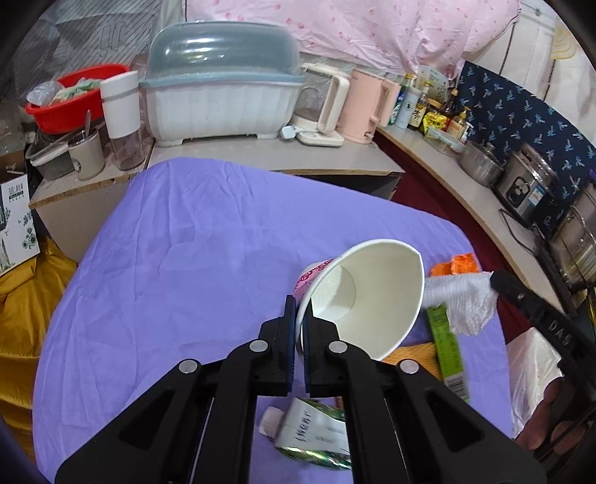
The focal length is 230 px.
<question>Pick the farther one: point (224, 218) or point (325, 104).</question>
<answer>point (325, 104)</answer>
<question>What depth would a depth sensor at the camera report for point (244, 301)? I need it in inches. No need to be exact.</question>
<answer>9</answer>
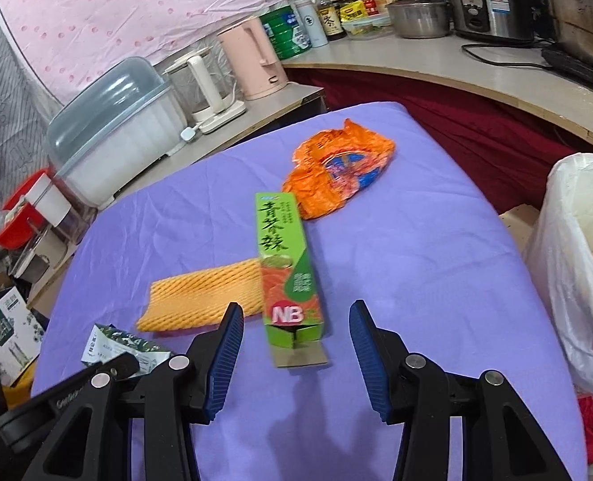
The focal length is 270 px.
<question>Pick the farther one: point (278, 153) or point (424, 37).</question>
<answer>point (424, 37)</answer>
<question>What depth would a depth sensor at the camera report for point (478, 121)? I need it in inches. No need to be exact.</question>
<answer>15</answer>
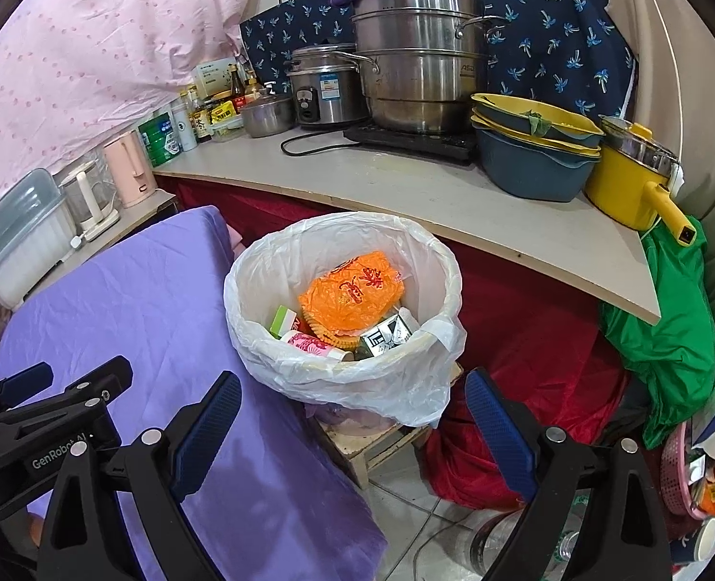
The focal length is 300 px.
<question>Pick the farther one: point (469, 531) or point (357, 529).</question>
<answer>point (469, 531)</answer>
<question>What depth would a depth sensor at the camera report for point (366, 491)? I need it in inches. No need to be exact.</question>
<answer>30</answer>
